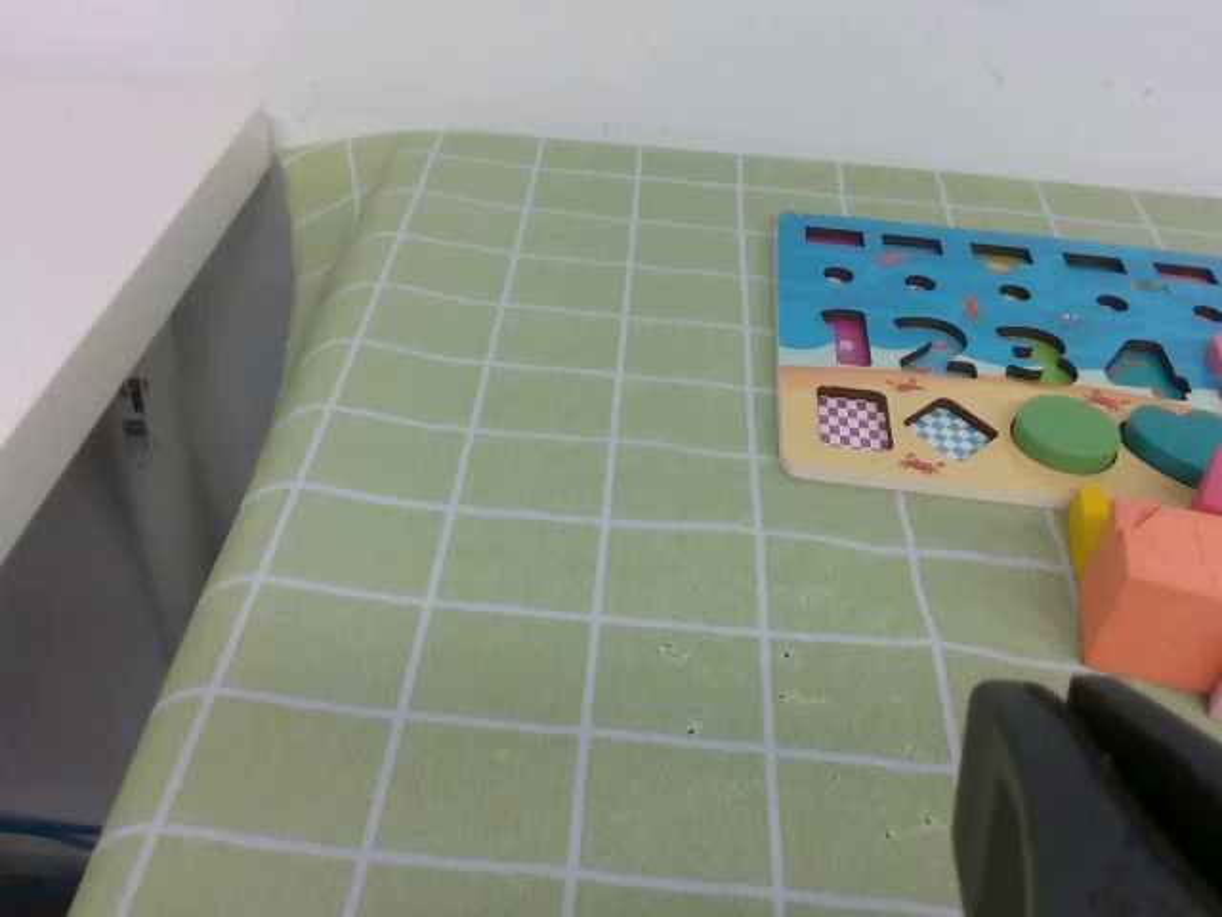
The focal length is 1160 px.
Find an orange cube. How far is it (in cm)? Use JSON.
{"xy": [1156, 593], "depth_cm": 31.5}
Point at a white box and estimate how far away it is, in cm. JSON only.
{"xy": [115, 325], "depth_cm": 44.9}
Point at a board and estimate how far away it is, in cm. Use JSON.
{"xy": [821, 455], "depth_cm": 40.2}
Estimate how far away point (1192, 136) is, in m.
0.596
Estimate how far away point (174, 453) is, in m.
0.742
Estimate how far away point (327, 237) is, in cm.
63.8
